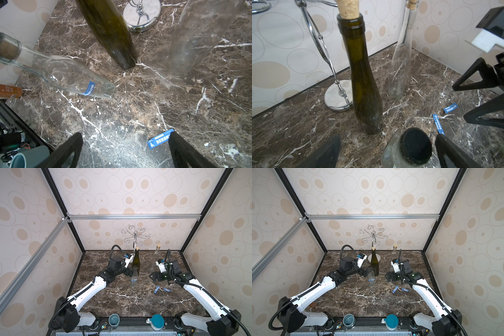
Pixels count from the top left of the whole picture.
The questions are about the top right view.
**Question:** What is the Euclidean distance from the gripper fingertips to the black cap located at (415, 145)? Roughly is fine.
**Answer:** 3 centimetres in a straight line.

